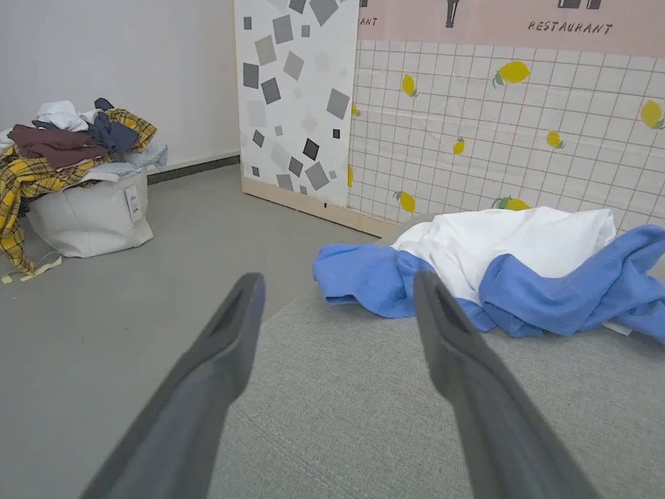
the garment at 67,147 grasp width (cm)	10.2
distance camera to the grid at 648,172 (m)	0.849
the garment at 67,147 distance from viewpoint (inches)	39.7
